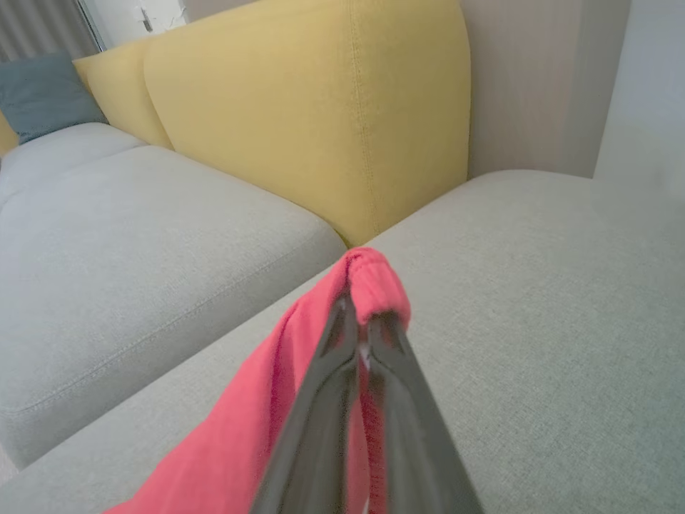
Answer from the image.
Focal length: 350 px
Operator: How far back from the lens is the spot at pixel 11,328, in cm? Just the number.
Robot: 51.6
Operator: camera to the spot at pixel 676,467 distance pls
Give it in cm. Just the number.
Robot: 19.7
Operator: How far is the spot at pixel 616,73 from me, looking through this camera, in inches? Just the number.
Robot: 27.1
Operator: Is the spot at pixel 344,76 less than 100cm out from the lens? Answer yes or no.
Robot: yes
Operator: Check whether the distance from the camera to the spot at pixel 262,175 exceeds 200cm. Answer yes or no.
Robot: no
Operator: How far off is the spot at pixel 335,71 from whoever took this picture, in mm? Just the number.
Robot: 520
